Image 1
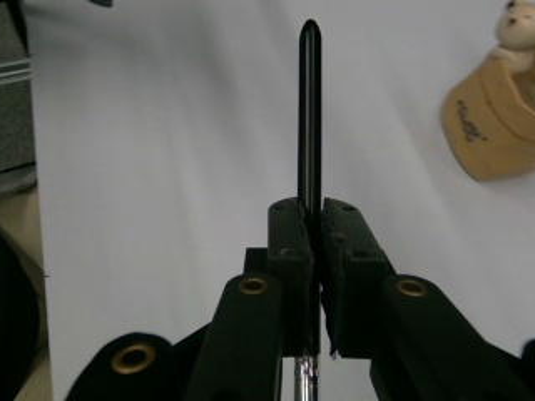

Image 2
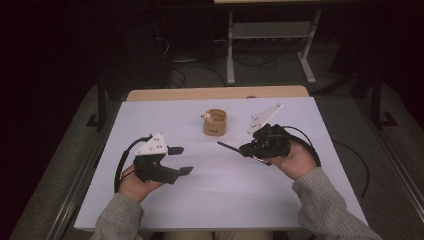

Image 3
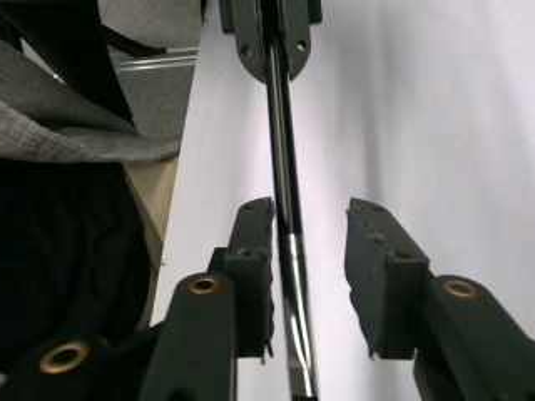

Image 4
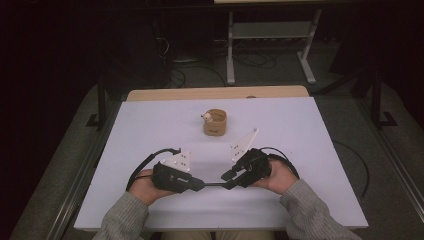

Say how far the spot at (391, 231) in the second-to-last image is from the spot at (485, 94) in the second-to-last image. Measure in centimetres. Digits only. 18.9
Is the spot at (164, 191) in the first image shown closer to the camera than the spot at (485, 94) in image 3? No
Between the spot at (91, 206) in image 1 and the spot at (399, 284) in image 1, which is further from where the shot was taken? spot at (91, 206) in image 1
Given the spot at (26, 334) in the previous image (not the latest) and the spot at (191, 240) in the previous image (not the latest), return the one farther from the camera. spot at (26, 334) in the previous image (not the latest)
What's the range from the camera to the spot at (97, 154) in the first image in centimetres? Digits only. 28.1
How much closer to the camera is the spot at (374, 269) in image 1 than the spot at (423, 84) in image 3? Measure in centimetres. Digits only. 15.9
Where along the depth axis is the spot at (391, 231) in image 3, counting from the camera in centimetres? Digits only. 8.3
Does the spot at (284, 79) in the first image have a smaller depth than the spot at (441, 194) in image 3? No
